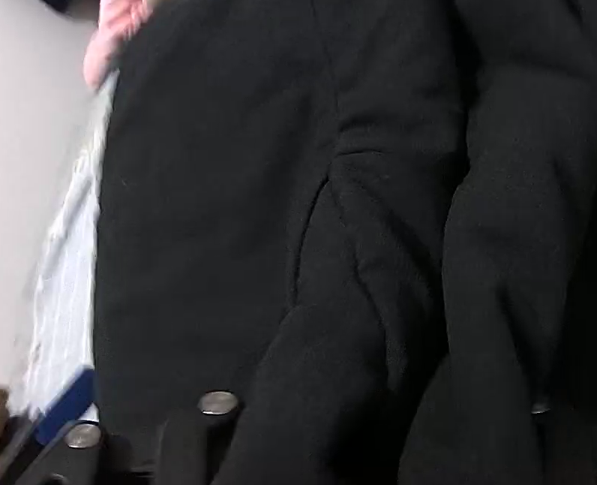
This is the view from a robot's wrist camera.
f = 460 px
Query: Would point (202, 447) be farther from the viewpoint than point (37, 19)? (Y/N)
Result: N
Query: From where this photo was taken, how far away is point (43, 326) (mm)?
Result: 631 millimetres
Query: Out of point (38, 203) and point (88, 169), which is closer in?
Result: point (88, 169)
